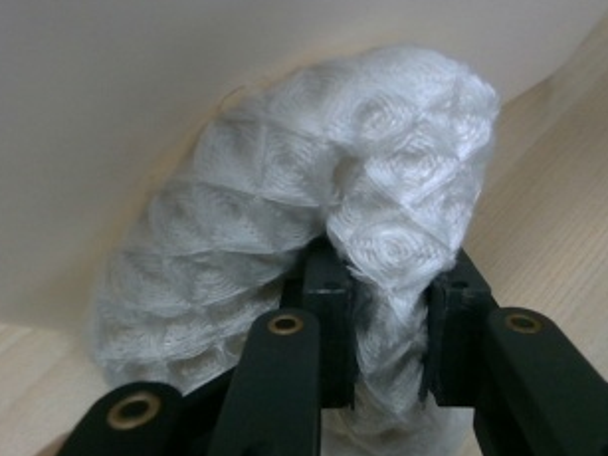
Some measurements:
I'd like the distance from the camera to the cloth at x=359, y=203. Tell me briefly.
Depth: 0.083 m.
depth from camera for the surface at x=438, y=413
Answer in a sentence.
The camera is 0.090 m from the surface at x=438, y=413.
How far away does the surface at x=222, y=290 sit from the point where this was shot? Tell me briefly.
Depth: 0.092 m.
Guess how far the surface at x=418, y=252 is from the lens. Tell me briefly.
0.080 m, roughly.
dist the cloth at x=359, y=203 to the surface at x=222, y=290? Tell me briefly.
~0.034 m
How much distance separates the camera from the surface at x=246, y=326? Answer in a sentence.
The depth is 0.096 m.
Distance of the surface at x=523, y=316 from the lens? Tell me briefly.
Roughly 0.069 m.
What depth would a depth sensor at the camera report for the surface at x=94, y=189? Tell me briefly.
0.089 m.
